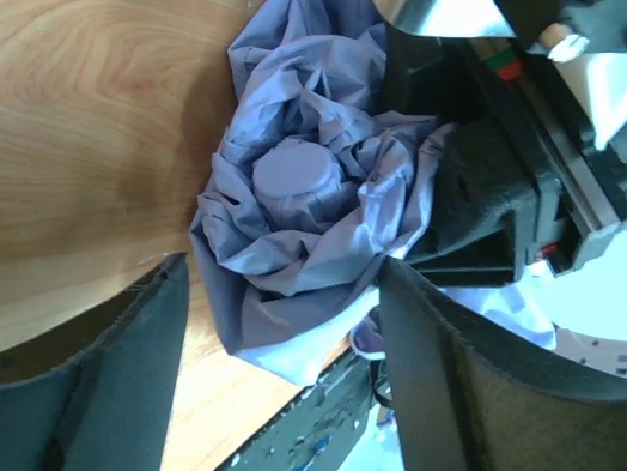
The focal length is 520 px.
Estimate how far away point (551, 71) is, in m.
0.12
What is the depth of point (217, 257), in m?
0.14
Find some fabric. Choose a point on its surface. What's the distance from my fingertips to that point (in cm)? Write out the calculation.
Where the fingertips would meet: at (283, 265), depth ≈ 14.9 cm
Fabric: at (315, 198), depth ≈ 14.0 cm
Ahead = object depth - fingertip depth = 14.0 - 14.9 = -0.9 cm
Right of the fingertips ≈ 0.9 cm
Down from the fingertips ≈ -1.9 cm
Distance = sqrt(ahead^2 + right^2 + down^2) = sqrt((-0.9)^2 + 0.9^2 + (-1.9)^2) = 2.3 cm
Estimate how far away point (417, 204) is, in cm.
13.7
